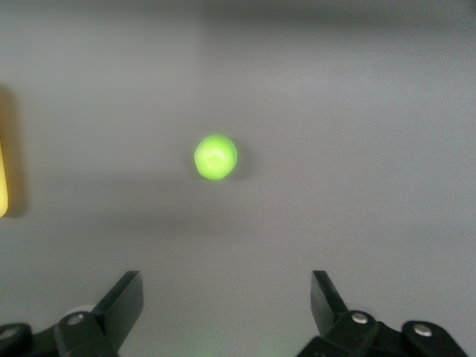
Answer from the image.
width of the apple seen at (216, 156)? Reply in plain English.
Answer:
Looks like 7.7 centimetres.
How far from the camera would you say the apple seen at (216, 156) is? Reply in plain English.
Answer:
Somewhere near 47.4 centimetres.
